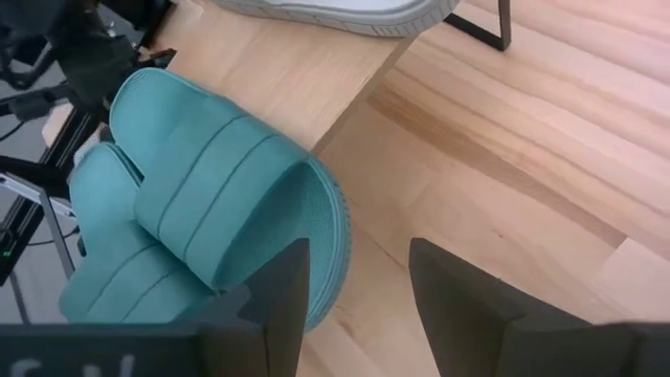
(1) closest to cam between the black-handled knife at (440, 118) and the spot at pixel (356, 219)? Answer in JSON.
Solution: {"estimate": null}
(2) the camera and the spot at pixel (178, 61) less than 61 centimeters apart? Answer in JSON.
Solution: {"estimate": true}
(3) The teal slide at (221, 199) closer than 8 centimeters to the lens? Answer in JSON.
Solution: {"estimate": false}
